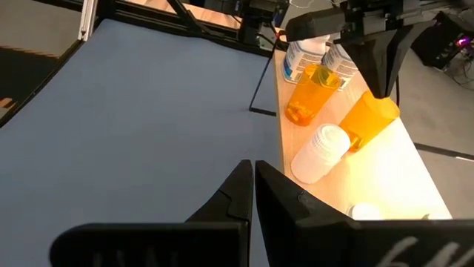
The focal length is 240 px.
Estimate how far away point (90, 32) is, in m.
0.54
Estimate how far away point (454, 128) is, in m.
2.17
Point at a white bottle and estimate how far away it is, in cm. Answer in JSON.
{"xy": [319, 151], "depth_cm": 20.9}
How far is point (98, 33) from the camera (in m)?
0.55
